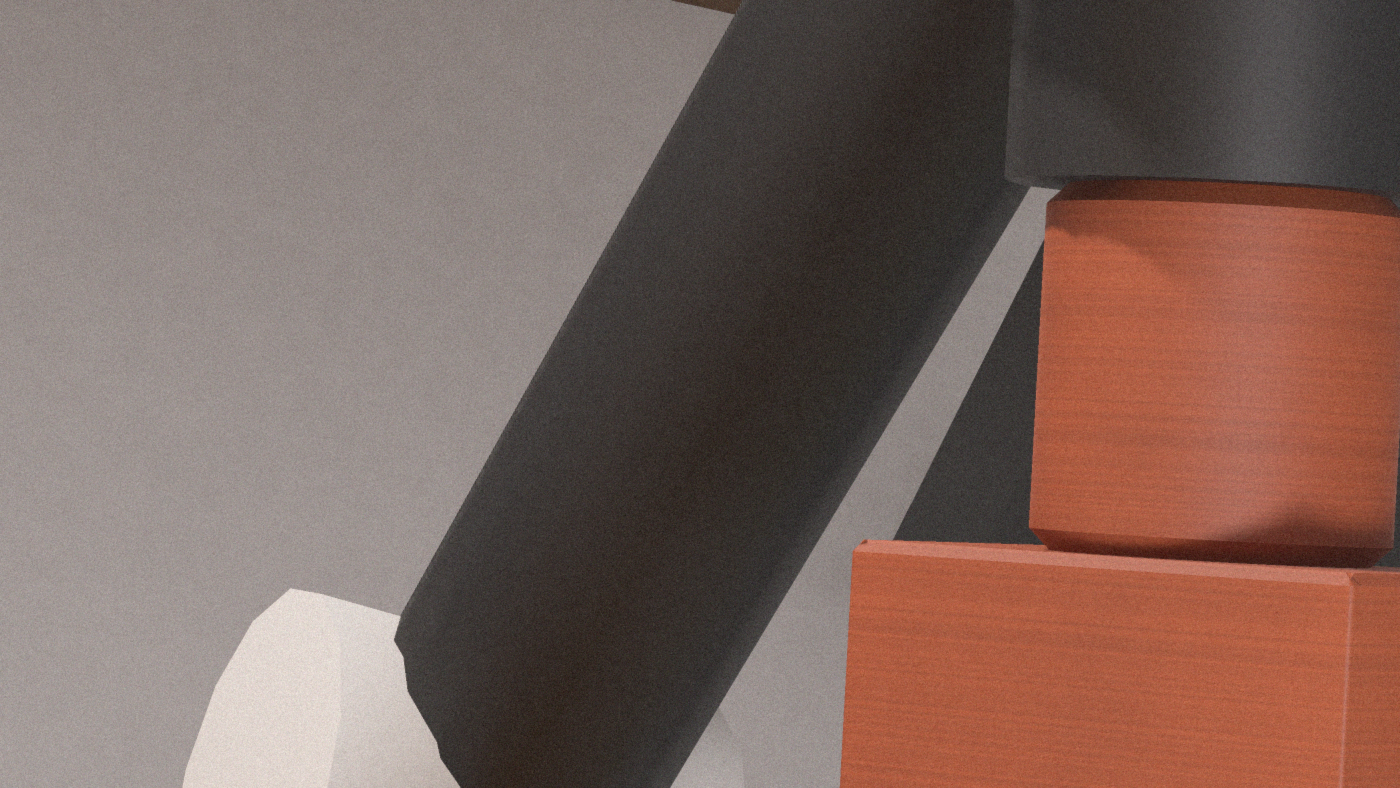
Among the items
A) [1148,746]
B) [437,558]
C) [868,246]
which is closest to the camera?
[1148,746]

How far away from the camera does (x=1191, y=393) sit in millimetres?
714

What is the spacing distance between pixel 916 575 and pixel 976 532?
2.81 meters

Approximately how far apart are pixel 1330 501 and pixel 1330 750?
0.137ft

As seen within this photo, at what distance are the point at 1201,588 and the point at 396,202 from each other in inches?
126.02

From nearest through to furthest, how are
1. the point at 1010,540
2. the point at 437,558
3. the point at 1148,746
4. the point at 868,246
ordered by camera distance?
the point at 1148,746 → the point at 868,246 → the point at 437,558 → the point at 1010,540

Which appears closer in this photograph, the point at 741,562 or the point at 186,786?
the point at 741,562

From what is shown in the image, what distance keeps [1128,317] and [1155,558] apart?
33 mm

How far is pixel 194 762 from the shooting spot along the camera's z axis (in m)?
1.07

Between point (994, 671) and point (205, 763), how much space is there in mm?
366

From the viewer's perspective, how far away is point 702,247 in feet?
3.13

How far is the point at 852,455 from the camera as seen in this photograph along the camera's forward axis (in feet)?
3.22

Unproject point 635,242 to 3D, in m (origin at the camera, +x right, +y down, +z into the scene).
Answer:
(-0.012, -0.028, 0.969)

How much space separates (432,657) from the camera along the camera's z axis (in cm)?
100.6

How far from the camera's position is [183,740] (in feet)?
9.62

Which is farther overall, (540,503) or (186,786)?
(186,786)

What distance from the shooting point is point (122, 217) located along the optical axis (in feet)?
11.87

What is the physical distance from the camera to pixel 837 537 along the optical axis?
3.66 m

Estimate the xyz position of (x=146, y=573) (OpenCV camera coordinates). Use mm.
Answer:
(-329, 107, 3110)

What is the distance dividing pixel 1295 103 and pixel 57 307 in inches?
108.60

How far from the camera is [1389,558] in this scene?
3593mm

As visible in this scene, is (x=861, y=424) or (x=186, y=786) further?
(x=186, y=786)

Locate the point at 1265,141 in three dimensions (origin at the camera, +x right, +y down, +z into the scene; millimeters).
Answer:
(77, -34, 708)
